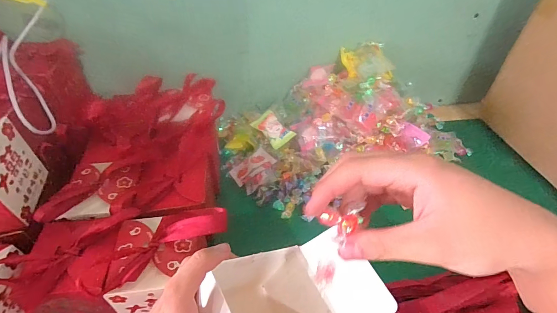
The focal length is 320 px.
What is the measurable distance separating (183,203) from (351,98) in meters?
0.29

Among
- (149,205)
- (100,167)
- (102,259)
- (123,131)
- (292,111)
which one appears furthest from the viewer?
(292,111)

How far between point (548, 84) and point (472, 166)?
16.4 centimetres

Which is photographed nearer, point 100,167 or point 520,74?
point 100,167

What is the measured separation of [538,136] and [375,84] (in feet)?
0.93

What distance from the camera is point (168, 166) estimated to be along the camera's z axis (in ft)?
1.30

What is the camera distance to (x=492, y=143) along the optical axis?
577 millimetres

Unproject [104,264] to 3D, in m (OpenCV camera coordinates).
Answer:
(-0.167, 0.104, 0.305)

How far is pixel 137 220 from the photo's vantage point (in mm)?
333

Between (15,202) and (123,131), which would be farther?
(123,131)

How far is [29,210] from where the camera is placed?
0.34 metres

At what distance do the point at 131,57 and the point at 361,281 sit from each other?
0.47 m

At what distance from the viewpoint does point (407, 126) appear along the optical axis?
0.49m

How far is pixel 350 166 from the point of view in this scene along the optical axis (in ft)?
0.69

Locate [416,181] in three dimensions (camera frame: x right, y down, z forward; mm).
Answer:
(87, 15, 200)

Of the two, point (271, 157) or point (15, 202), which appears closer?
point (15, 202)

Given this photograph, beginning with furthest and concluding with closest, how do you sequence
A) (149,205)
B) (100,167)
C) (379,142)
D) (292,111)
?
1. (292,111)
2. (379,142)
3. (100,167)
4. (149,205)

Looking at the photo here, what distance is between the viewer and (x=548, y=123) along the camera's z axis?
499mm

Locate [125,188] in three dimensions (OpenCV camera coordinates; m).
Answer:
(-0.179, 0.038, 0.373)

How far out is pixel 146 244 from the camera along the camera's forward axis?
314 millimetres

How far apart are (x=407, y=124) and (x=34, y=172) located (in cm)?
49.8

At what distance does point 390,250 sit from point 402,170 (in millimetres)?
53

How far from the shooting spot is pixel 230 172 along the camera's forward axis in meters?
0.50
